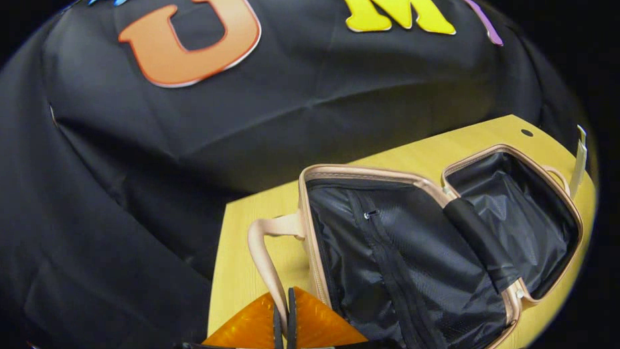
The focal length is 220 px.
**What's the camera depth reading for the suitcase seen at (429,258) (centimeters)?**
The suitcase seen at (429,258) lies at roughly 20 cm from the camera.

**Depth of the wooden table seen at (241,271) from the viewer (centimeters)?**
Looking through the camera, the wooden table seen at (241,271) is about 30 cm away.

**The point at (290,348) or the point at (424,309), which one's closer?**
The point at (424,309) and the point at (290,348) differ in depth, and the closer of them is the point at (290,348).

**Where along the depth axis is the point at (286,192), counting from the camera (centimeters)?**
The distance from the camera to the point at (286,192) comes out to 46 cm.

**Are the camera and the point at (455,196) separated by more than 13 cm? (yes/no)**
Yes

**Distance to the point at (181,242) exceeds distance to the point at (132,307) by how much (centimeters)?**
The point at (181,242) is more remote from the camera than the point at (132,307) by 22 cm.

